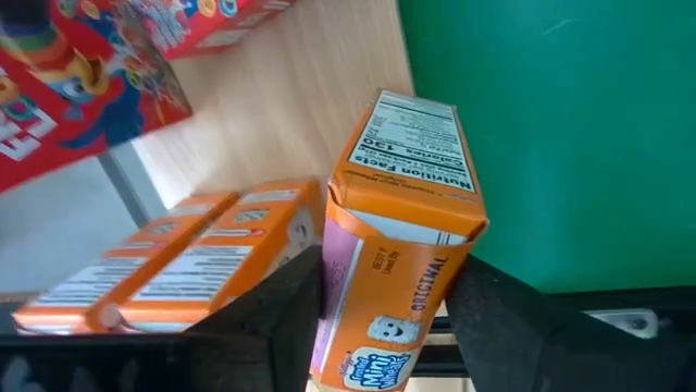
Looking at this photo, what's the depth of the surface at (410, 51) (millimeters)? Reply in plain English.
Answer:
Close to 219 mm.
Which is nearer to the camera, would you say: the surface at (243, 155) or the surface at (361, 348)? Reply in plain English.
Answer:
The surface at (361, 348), it seems.
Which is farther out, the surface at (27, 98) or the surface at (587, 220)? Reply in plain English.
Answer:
The surface at (587, 220) is further away.
